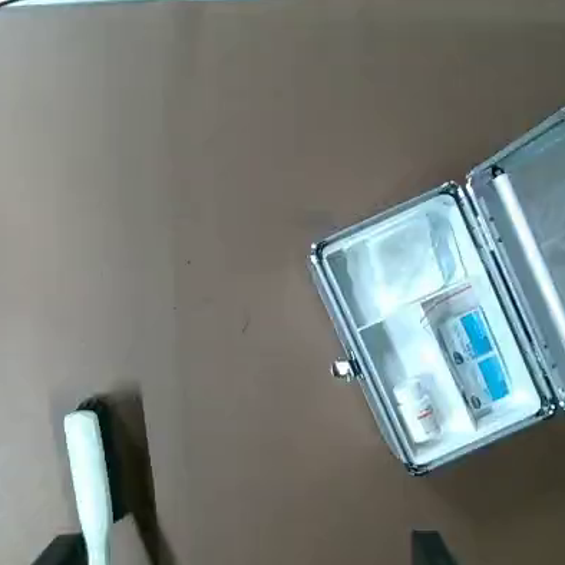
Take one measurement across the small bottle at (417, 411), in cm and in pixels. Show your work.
True size: about 6.2 cm
Endpoints: (404, 382), (430, 439)
Size in pixels = sqrt((430 - 404)^2 + (439 - 382)^2) = 63 px
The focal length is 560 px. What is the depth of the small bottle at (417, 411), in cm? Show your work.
Distance from the camera = focal length * true size / size in pixels = 560 * 6.2 / 63 = 55.1 cm
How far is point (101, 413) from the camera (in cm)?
65.9
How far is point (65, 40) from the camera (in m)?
0.64
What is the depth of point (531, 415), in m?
0.55
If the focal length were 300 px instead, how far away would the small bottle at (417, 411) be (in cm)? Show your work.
Distance from the camera = focal length * true size / size in pixels = 300 * 6.2 / 63 = 29.5 cm
